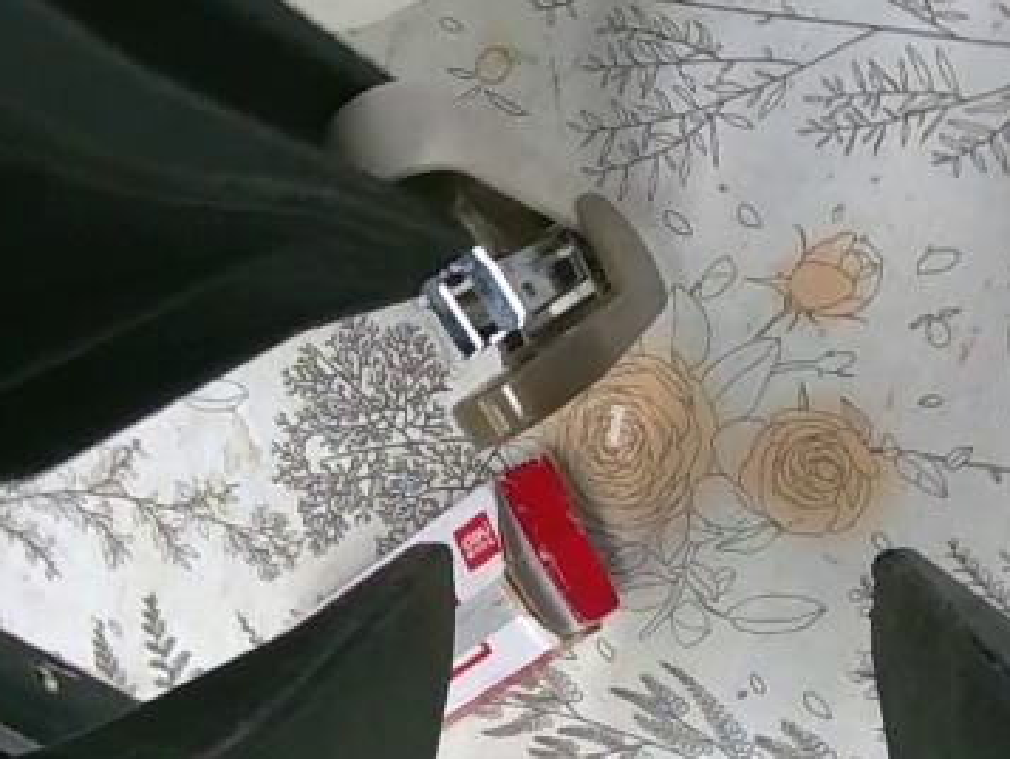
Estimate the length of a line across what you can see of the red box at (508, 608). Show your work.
True size ≈ 3.8 cm
Edge pixels: (448, 513), (542, 661)
Apparent size = √((542 - 448)² + (661 - 513)²) = 175 px
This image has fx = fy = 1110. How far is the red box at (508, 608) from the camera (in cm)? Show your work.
Depth = focal length × true size / apparent size = 1110 × 3.8 / 175 = 24.1 cm
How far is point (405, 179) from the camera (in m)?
0.17
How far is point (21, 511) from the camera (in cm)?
29.9
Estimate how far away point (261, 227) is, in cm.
14.1
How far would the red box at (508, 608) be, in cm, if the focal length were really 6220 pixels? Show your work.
Depth = focal length × true size / apparent size = 6220 × 3.8 / 175 = 135.1 cm
